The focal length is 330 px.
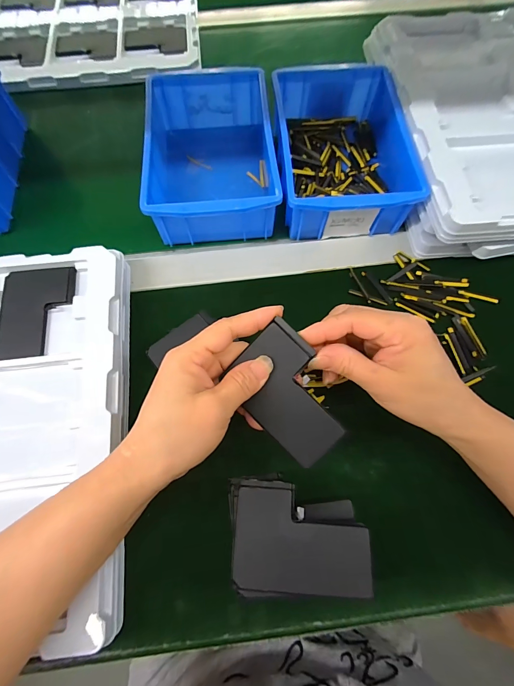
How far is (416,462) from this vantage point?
27.4cm

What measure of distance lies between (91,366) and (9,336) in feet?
0.292

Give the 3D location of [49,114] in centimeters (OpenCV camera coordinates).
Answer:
(-28.8, -31.7, 45.5)

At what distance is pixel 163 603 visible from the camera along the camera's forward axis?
0.245 m

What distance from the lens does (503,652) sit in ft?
2.544

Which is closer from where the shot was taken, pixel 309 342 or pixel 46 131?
pixel 309 342

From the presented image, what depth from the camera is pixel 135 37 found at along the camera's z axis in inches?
19.13

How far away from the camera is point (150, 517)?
0.265 m

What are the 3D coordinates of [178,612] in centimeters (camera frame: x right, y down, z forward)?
(-5.8, 19.9, 24.2)

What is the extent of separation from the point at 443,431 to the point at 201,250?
0.928 feet

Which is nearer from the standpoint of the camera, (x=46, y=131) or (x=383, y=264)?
(x=383, y=264)

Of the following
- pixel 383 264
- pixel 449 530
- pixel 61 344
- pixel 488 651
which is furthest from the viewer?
pixel 488 651

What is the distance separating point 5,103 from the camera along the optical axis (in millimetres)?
386

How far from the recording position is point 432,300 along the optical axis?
329mm

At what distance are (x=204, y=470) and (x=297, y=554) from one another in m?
0.100

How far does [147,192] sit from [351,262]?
21.8cm

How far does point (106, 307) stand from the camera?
0.984ft

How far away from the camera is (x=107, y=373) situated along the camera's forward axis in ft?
0.914

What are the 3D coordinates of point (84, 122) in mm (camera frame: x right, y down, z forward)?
(-233, -299, 444)

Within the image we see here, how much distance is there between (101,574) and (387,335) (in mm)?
258

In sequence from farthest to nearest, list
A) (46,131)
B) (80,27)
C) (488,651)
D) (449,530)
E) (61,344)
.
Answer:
(488,651), (80,27), (46,131), (61,344), (449,530)

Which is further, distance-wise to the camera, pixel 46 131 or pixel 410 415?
pixel 46 131

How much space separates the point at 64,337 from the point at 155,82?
0.305m
